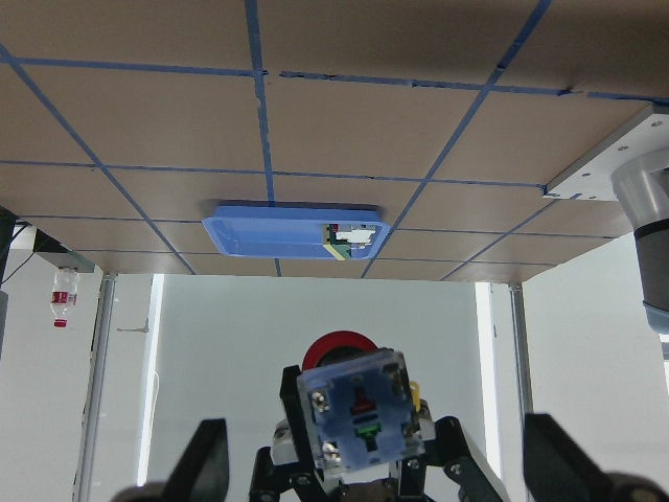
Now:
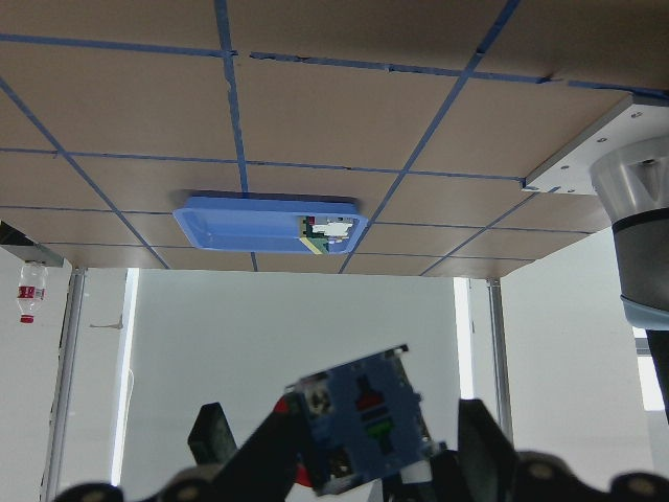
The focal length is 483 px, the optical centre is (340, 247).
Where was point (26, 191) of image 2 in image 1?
[64, 202]
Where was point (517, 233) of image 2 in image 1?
[539, 239]
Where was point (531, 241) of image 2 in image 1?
[553, 246]
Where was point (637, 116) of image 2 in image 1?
[657, 125]
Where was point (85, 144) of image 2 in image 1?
[121, 158]
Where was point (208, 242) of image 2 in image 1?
[234, 248]
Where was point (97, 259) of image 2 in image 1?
[127, 266]
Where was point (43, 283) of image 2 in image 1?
[75, 289]
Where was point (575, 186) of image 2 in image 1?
[596, 193]
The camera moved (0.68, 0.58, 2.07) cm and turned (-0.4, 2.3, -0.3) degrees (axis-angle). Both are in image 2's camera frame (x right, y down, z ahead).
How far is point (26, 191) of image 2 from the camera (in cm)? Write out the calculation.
In image 1: (64, 202)
Lens distortion: small
With the camera's turn undone = (64, 202) rotated by (0.4, -2.3, 0.3) degrees = (38, 196)
Parallax in x = 38 - 26 = 12 px
Pixels from centre = 38 - 340 = -302 px
Depth = (focal length * move right - pixels from centre * move ahead) / parallax = (483 * 0.68 - (-302) * 2.07) / 12 = (328.44 - (-625.14)) / 12 = 953.58 / 12 = 79.5 cm
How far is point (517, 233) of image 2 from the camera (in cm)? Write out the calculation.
In image 1: (539, 239)
Lens distortion: small
With the camera's turn undone = (539, 239) rotated by (0.4, -2.3, 0.3) degrees = (517, 237)
Parallax in y = 237 - 233 = 4 px, too small to triangulate
Estimated depth ≈ 104.3 cm
